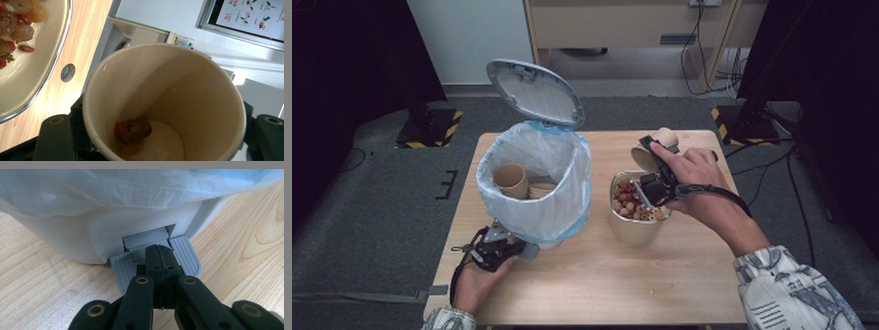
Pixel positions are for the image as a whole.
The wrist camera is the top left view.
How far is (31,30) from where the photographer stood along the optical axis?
0.13m

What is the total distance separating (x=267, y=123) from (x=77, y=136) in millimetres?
86

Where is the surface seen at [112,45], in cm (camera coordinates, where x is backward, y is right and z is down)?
(-185.2, -36.6, -44.6)

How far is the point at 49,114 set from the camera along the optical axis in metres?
0.35

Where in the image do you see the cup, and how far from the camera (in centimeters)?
(187,83), 10.7 centimeters

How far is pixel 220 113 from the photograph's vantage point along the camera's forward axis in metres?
0.08

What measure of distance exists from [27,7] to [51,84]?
0.24m

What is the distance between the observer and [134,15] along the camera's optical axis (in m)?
1.49

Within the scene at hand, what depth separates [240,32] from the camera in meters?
1.30

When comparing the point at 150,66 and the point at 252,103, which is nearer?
the point at 150,66

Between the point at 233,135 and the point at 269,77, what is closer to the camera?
the point at 233,135

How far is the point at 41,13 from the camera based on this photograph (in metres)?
0.13

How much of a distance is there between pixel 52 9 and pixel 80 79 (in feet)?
1.01

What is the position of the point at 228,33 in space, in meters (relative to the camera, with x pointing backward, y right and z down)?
(-1.317, 0.787, -0.423)

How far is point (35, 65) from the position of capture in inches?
5.53

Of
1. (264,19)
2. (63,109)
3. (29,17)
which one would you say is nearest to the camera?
(29,17)

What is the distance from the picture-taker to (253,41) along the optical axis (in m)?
1.28

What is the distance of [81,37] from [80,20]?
0.04m
